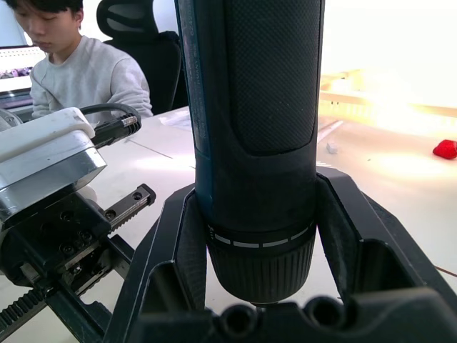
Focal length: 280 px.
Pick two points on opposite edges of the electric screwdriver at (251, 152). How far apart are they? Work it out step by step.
Actual span ≈ 3.3 cm
Opposite edges: (195, 152), (315, 152)
Span in pixels = 315 - 195 = 120 px
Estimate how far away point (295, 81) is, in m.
0.065
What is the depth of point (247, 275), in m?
0.087
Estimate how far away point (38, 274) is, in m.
0.119
